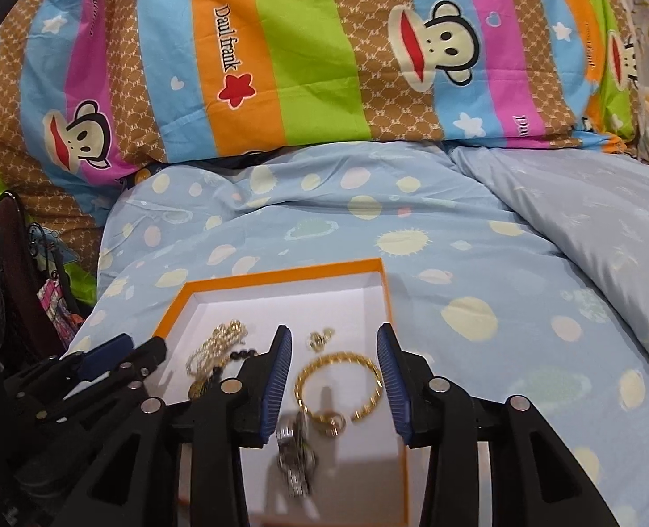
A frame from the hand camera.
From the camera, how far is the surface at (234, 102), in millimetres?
approximately 417 millimetres
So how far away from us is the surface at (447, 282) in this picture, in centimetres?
approximately 24.2 centimetres
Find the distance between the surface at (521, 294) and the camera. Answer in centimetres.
approximately 20.4 centimetres
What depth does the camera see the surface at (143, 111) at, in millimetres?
approximately 415 millimetres
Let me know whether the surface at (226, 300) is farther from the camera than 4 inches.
yes
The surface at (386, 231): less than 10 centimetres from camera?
no
